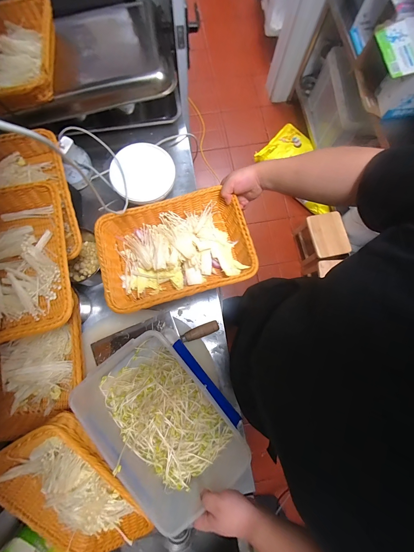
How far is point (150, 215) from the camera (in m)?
0.549
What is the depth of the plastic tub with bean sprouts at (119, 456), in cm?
55.5
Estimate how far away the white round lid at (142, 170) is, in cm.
63.8
